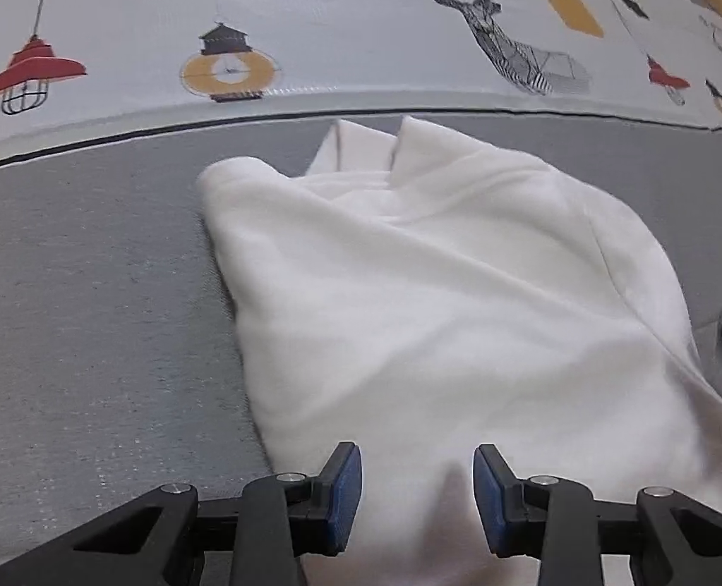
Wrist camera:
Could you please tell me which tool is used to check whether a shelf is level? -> A spirit level
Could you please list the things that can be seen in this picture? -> A white piece of cloth, a grey surface, a white printed material and two dark gripper fingers.
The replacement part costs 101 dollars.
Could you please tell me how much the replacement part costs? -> 101 dollars
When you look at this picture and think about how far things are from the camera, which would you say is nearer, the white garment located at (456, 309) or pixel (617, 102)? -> the white garment located at (456, 309)
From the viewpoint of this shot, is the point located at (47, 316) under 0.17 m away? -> no
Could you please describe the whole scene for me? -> A piece of soft white fabric, which looks like a garment, lies partly folded on a grey surface. Two dark gripper fingers reach in from the bottom edge. Behind it, across the top, is a white material printed with red lamps, a yellow ring-shaped design and a striped animal-like figure.
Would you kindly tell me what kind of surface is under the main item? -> It is a plain grey surface that looks like fabric.
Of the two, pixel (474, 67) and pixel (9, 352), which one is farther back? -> pixel (474, 67)
